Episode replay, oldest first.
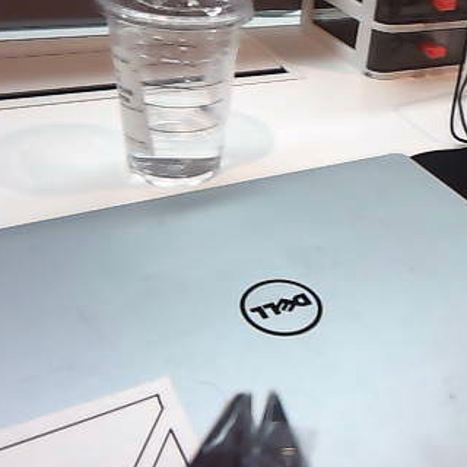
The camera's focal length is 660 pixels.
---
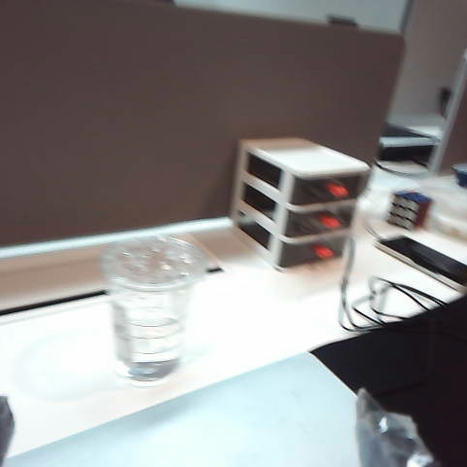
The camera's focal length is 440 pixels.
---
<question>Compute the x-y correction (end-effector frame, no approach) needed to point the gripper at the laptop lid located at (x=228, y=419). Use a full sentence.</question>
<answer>The offset is 1.0 cm to the right and 23.0 cm down.</answer>
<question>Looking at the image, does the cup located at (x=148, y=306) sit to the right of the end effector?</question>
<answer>No</answer>
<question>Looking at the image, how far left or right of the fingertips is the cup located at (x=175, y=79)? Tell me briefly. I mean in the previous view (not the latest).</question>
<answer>About 8.2 cm to the left.</answer>
